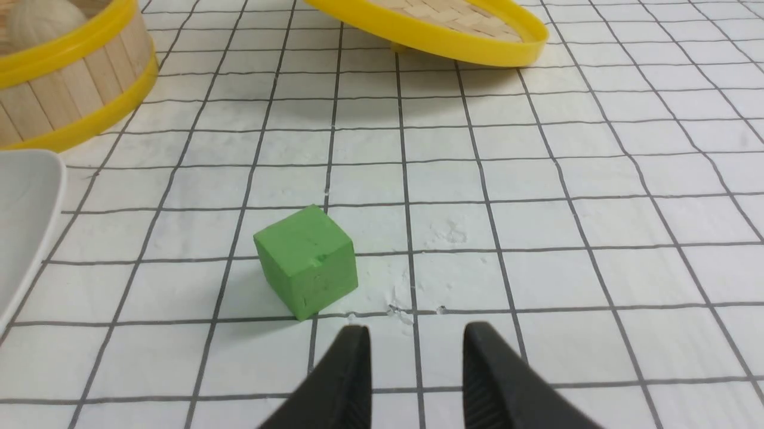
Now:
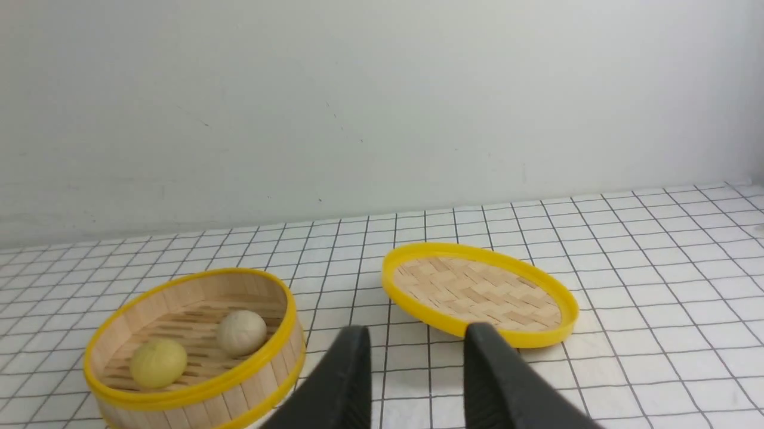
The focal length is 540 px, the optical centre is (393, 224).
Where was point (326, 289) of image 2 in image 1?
[199, 9]
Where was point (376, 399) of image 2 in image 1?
[253, 129]
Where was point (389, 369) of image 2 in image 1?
[277, 97]
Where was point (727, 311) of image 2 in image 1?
[735, 52]
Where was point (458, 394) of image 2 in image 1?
[372, 127]
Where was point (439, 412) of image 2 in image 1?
[342, 145]
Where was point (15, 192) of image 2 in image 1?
out of view
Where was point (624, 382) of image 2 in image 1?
[601, 119]
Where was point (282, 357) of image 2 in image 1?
[106, 59]
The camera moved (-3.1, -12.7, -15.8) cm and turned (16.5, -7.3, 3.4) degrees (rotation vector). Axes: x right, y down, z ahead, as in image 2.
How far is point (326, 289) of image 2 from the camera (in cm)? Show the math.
Same point in image 1: (199, 9)
Lens distortion: small
Without the rotation = (199, 9) rotated by (-16.5, 7.3, -3.4) degrees = (277, 188)
Shift in y = 188 - 289 = -101 px
Pixels from centre = 188 - 224 = -36 px
Depth = (focal length * move down - pixels from centre * move ahead) / shift = (540 * (-12.7) - (-36) * (-15.8)) / (-101) = (-6858 - 568.8) / (-101) = -7426.8 / (-101) = 73.5 cm
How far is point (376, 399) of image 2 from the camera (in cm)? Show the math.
Same point in image 1: (253, 129)
Lens distortion: small
Without the rotation = (253, 129) rotated by (-16.5, 7.3, -3.4) degrees = (325, 292)
Shift in y = 292 - 399 = -107 px
Pixels from centre = 292 - 224 = 68 px
Depth = (focal length * move down - pixels from centre * move ahead) / shift = (540 * (-12.7) - 68 * (-15.8)) / (-107) = (-6858 - (-1074.4)) / (-107) = -5783.6 / (-107) = 54.1 cm
